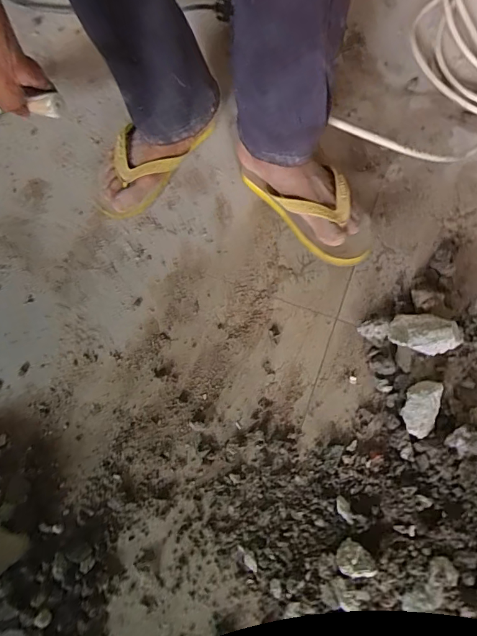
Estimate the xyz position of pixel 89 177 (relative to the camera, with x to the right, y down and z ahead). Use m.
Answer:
(-0.227, -0.214, 0.624)

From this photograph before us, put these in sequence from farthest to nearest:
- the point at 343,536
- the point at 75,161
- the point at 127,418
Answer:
the point at 75,161, the point at 127,418, the point at 343,536

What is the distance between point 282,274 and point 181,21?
317mm

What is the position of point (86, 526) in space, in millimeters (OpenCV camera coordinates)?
(-177, 242, 476)

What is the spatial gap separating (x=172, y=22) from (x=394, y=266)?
1.312 ft

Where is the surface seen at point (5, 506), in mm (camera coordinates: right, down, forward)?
(-265, 215, 467)

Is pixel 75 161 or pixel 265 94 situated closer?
pixel 265 94

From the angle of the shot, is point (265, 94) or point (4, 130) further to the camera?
point (4, 130)

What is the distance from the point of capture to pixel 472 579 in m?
0.424

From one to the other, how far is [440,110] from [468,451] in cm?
51.0

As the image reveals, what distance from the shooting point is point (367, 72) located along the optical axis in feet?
2.206

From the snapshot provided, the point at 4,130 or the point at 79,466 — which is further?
the point at 4,130

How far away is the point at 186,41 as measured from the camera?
457mm

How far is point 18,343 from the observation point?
545 millimetres

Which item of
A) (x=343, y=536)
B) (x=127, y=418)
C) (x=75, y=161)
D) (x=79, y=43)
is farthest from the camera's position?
(x=79, y=43)

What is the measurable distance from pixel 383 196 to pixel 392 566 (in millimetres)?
477

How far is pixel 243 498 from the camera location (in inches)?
19.20

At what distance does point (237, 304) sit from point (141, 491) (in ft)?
0.868

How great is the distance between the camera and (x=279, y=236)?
58.9 centimetres

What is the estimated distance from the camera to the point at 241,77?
46.1 cm

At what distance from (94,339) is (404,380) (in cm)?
40.6

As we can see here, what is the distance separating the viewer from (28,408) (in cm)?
52.2

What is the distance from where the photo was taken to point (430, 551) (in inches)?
17.24
